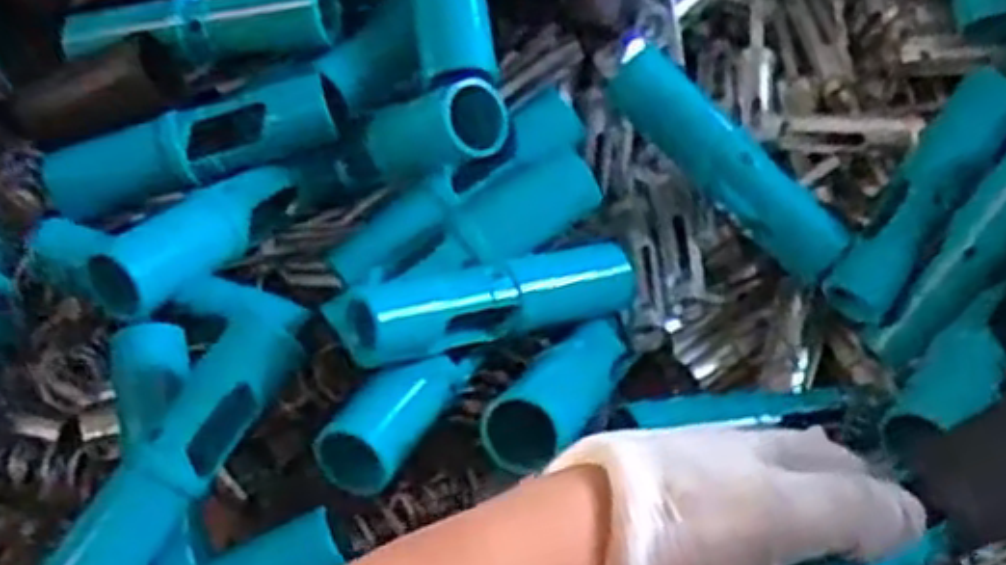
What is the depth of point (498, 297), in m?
0.468
